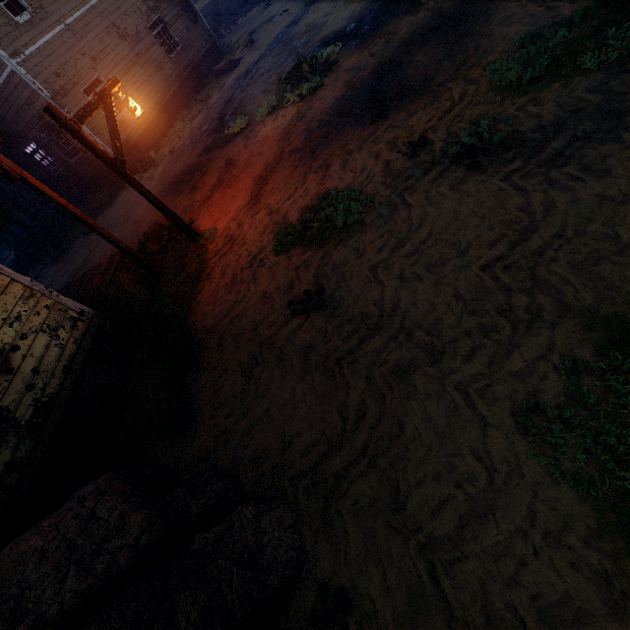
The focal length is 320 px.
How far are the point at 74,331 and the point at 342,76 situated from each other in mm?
8802

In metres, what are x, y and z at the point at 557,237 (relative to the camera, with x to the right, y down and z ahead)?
(2.53, -0.81, 3.29)

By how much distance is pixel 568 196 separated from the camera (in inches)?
136

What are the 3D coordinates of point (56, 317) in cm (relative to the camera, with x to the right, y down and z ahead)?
(-436, 4, 531)

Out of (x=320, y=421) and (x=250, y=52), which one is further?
(x=250, y=52)

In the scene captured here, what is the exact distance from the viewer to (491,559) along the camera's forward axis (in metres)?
2.31

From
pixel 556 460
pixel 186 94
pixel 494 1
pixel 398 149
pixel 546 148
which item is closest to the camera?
pixel 556 460

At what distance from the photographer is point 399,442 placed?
3.04 m

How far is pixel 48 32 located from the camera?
1238 cm

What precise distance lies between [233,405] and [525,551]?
338 centimetres

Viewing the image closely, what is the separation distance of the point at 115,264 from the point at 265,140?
17.2ft

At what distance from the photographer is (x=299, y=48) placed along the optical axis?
38.5 ft

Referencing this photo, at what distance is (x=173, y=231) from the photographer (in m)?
8.00

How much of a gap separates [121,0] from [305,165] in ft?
54.8

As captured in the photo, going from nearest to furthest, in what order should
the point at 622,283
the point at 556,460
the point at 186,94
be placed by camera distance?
the point at 556,460
the point at 622,283
the point at 186,94

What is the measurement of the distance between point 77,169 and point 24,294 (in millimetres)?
14254

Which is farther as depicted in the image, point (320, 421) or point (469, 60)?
point (469, 60)

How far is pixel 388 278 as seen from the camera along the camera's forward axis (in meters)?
4.11

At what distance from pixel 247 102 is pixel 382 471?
13256 mm

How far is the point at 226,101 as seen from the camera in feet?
44.4

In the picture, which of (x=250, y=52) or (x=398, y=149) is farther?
(x=250, y=52)

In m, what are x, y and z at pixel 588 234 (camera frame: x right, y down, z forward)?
(2.72, -0.80, 3.13)

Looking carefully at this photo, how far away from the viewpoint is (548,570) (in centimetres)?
213
